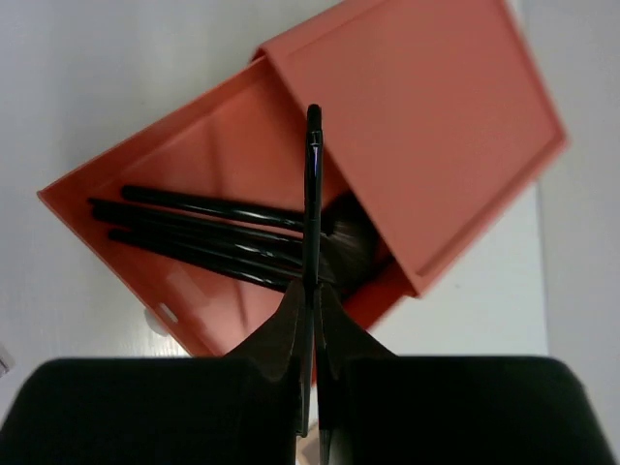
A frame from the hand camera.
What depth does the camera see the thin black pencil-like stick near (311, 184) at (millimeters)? roughly 130 millimeters
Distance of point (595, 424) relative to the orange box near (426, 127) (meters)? roughly 0.25 meters
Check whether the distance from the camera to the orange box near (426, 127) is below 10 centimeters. no
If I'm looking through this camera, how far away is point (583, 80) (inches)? roughly 18 inches
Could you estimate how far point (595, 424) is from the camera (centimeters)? roughly 3 centimeters
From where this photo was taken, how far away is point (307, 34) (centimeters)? roughly 22 centimeters
